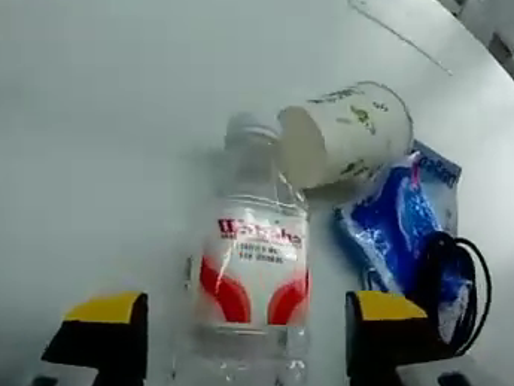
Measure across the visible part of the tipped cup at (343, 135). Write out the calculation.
Actual span ~ 6.2 cm
Edges: (329, 93), (360, 183)
Apparent span = sqrt((360 - 329)**2 + (183 - 93)**2) = 95 px
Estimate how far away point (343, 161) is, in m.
0.179
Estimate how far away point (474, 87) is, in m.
0.578
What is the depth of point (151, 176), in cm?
17.3
